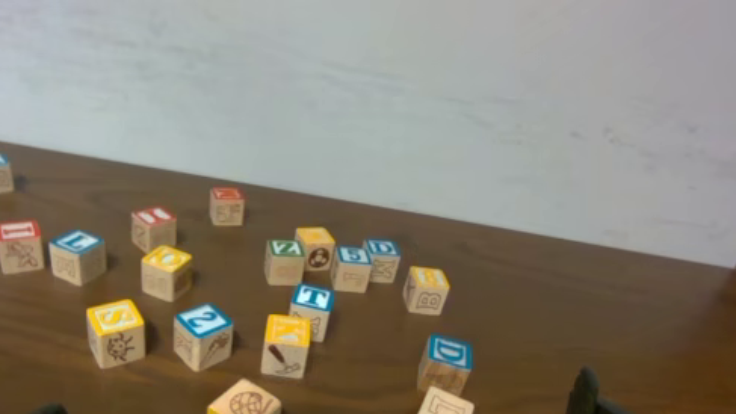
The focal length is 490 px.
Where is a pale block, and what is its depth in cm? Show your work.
Location: (289, 330)
Edges: (282, 375), (291, 317)
Size in the image = √((291 - 282)² + (375 - 317)²) = 59 px
True size ≈ 4.0 cm
Distance from the camera = focal length × true size / size in the image = 490 × 4.0 / 59 = 33.2 cm
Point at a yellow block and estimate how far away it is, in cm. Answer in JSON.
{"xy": [115, 318], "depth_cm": 31.8}
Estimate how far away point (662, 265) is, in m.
0.62
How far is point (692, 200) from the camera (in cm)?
60.5
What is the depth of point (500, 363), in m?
0.40
